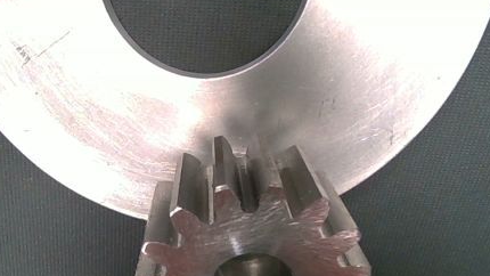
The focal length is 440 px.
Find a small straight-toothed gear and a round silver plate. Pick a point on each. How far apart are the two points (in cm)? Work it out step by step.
Small straight-toothed gear: pixel (297, 267), depth ≈ 7.4 cm
Round silver plate: pixel (378, 47), depth ≈ 10.5 cm
Gap in the image plane ≈ 5.4 cm
Depth gap = 10.5 - 7.4 = 3.1 cm
Straight-line distance = √(gap in the image plane² + depth gap²) = √(5.4² + 3.1²) = 6.2 cm
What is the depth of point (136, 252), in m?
0.139
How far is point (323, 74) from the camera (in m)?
0.109
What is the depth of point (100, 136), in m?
0.117
